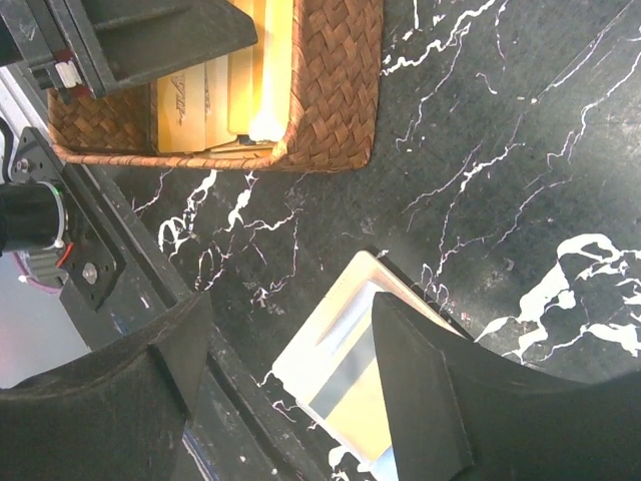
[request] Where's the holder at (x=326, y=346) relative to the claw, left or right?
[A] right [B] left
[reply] A
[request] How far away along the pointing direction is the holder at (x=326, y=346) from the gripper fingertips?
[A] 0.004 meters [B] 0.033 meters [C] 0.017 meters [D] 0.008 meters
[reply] B
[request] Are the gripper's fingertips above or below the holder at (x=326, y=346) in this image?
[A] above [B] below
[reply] A
